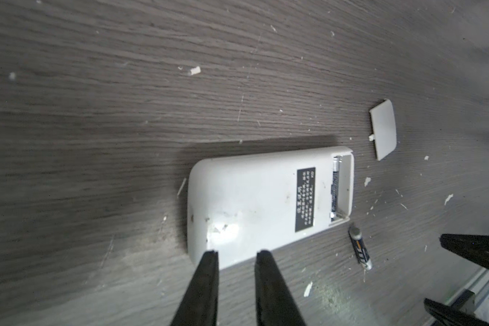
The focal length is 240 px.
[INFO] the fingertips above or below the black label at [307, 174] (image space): below
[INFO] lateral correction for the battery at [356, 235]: right
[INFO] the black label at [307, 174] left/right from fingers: right: 0.048 m
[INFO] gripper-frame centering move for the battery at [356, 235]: right: 0.108 m, down: 0.086 m
